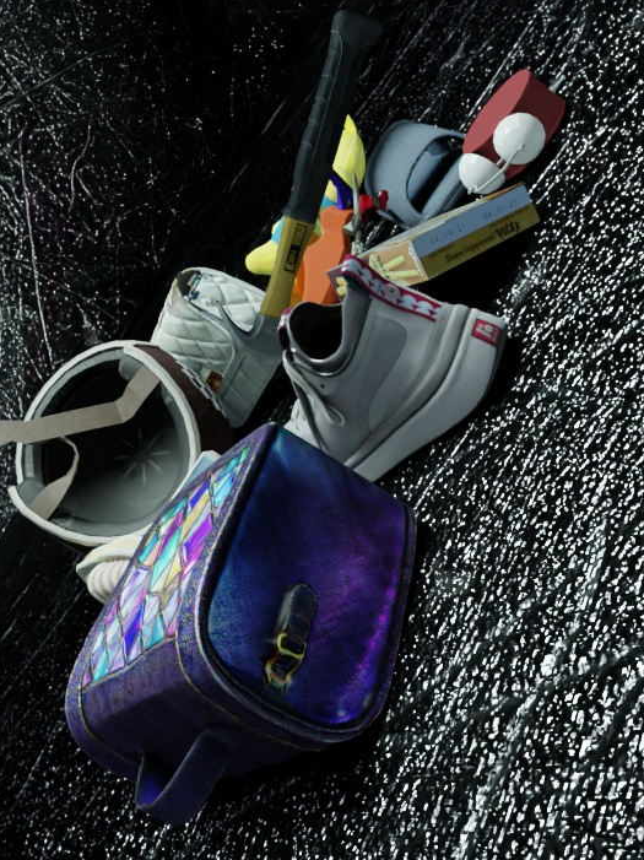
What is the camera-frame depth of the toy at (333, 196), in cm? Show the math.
Opposite edges: (356, 125), (249, 272)
Real size parallel to the image plane ≈ 23.1 cm
Size in the image = sqrt((356 - 249)^2 + (272 - 125)^2) = 182 px
Focal length ≈ 1130 px
Depth = focal length * real size / size in the image = 1130 * 23.1 / 182 = 143.4 cm
